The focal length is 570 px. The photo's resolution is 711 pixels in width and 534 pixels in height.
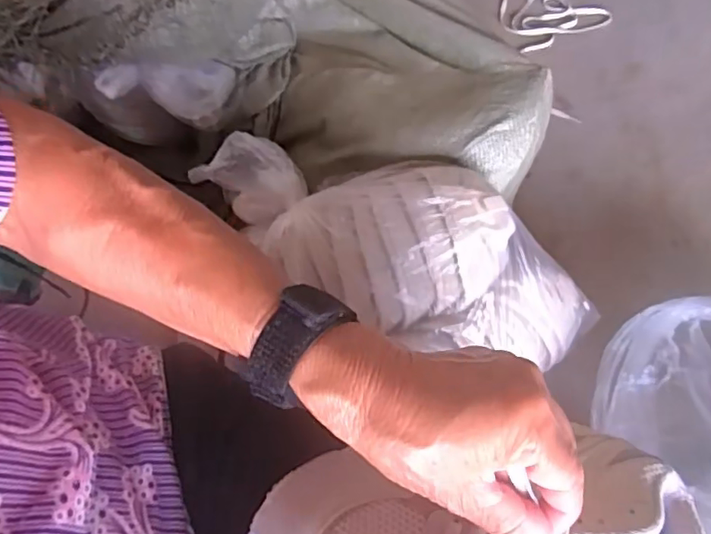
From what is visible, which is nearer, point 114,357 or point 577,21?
point 114,357

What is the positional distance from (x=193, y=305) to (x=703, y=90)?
2.981 feet

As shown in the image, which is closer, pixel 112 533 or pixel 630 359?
pixel 112 533

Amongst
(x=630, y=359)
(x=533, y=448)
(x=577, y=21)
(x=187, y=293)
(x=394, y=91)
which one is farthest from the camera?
(x=577, y=21)

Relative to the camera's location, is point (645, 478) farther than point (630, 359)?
No

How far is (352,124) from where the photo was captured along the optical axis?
2.276 feet

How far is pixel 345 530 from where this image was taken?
0.909 ft

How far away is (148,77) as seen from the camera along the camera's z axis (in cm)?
73.1

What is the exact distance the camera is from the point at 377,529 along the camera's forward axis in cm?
28.0

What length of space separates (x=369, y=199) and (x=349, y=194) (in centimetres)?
2.9

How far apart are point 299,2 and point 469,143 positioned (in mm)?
307

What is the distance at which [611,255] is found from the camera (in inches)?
30.53

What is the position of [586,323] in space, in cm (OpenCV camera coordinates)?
(28.6, 6.9, 67.1)

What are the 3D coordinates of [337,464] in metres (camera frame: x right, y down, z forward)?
(-0.009, 0.109, 0.309)

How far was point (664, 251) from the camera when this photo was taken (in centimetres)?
76.3

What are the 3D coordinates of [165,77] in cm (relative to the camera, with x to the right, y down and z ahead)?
(-21.7, -21.9, 73.0)

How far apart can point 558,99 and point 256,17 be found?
45.2cm

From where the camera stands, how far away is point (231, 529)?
0.345 metres

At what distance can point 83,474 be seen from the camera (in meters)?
0.253

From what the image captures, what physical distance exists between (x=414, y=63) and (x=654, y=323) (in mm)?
423

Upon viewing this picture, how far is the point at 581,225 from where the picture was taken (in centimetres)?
79.9

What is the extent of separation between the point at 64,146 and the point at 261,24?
1.875ft

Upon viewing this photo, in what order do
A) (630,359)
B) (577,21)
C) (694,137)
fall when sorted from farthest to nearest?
1. (577,21)
2. (694,137)
3. (630,359)
